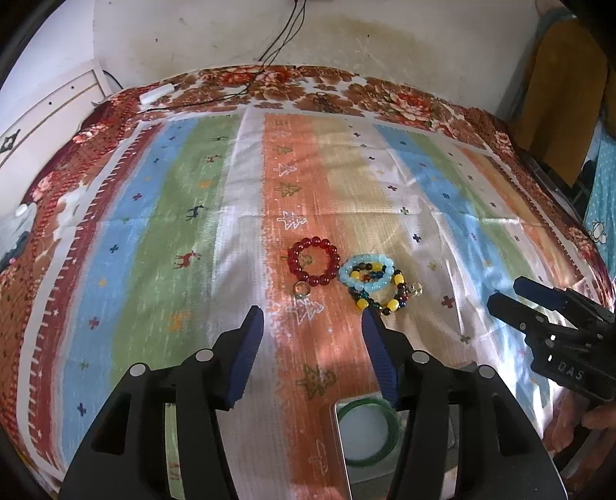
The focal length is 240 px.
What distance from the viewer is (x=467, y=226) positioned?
1.256 ft

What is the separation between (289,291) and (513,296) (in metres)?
0.385

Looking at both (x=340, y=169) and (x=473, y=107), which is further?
(x=473, y=107)

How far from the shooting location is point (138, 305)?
8.56 inches

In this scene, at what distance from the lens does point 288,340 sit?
0.229 meters

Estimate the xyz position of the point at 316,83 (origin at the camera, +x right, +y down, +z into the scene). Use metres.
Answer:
(0.015, -0.636, 0.716)

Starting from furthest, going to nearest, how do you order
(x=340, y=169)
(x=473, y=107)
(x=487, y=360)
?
(x=473, y=107) > (x=340, y=169) > (x=487, y=360)

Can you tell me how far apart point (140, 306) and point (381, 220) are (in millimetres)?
357

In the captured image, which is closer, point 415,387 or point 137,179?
point 415,387

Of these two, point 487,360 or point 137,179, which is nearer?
point 487,360

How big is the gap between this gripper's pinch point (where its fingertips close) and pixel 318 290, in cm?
14.5

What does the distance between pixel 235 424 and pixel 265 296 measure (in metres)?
0.141

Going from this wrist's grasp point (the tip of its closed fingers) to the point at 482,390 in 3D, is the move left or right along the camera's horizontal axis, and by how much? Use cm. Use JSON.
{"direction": "right", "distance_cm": 5.8}

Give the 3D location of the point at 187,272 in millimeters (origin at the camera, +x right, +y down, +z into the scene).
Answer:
(-150, 22, 255)

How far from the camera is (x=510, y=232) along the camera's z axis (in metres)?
0.412

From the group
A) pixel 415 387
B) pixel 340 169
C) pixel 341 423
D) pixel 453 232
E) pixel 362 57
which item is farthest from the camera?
pixel 362 57

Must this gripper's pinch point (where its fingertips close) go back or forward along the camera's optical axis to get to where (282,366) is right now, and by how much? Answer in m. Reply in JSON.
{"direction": "forward", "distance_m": 0.080}

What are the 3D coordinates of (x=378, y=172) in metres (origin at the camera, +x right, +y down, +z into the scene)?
(0.133, -0.163, 0.441)

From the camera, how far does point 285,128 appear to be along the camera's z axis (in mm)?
510

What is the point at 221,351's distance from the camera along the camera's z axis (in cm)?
8.3

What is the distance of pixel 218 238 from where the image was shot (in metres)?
0.293

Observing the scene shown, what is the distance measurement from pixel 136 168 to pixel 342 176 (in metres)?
0.424

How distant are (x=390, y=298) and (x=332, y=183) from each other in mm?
223

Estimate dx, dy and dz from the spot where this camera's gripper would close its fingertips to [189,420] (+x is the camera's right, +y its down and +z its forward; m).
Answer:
(-0.034, 0.012, -0.083)

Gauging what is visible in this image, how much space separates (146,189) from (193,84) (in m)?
0.631

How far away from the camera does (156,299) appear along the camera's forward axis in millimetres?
227

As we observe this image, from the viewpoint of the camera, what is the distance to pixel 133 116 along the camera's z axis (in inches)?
20.23
